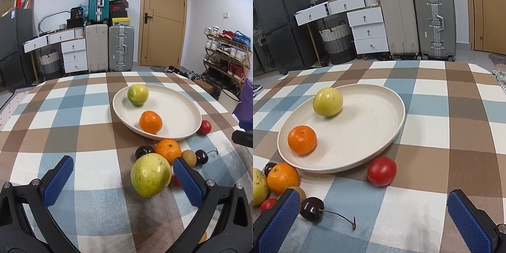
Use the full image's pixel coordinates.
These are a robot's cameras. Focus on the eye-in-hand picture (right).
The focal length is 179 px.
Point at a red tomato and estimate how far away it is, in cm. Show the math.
Location: (382, 171)
Opposite edges: (373, 184), (390, 158)
Size in pixels = sqrt((390 - 373)^2 + (184 - 158)^2) = 31 px
Real size: about 3.2 cm
Distance from the camera = focal length * real size / size in pixels = 179 * 3.2 / 31 = 18.5 cm
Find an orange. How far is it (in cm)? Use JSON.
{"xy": [302, 139], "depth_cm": 22.4}
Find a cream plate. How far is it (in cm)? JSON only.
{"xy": [374, 121], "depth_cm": 27.1}
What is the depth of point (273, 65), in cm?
210.6
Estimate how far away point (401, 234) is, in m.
0.149
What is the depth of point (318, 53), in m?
1.890
